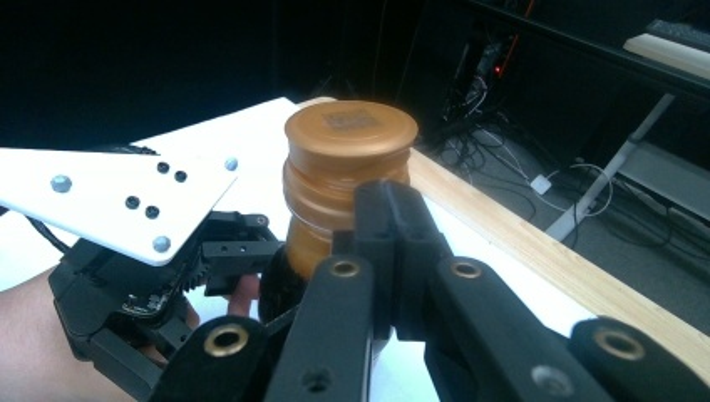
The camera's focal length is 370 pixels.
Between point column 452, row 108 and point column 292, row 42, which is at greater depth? Point column 452, row 108.
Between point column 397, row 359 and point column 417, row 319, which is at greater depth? Point column 397, row 359.
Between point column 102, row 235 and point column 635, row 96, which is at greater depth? Point column 635, row 96.
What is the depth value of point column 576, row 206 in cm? ~153 cm.
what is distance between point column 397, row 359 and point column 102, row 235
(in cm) ~26 cm.
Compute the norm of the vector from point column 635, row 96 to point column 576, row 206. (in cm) ~47 cm.
